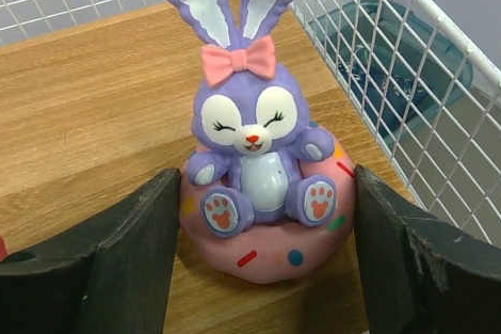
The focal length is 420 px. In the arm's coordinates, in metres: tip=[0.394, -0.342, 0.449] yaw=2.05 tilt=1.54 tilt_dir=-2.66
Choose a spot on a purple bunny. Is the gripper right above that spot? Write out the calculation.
Purple bunny: pixel (252, 113)
Where the gripper would land: (266, 179)
Gap right in the picture: about -0.001 m
Gap up in the picture: about -0.003 m
Picture right, in the arm's axes = (cos(yaw), sin(yaw)) = (cos(2.05), sin(2.05)) = (-0.461, 0.887)
Picture up, in the arm's axes = (-sin(yaw), cos(yaw)) = (-0.887, -0.461)
Move = gap right * picture right + gap up * picture up = -0.001 * (-0.461, 0.887) + (-0.003) * (-0.887, -0.461) = (0.003, 0.000) m
Goal = tip + move = (0.394, -0.342) + (0.003, 0.000) = (0.397, -0.342) m
Length of the move = sqrt(0.003^2 + 0.000^2) = 0.003 m
Lined up (within 0.02 m)? 0.003 < 0.02, so yes
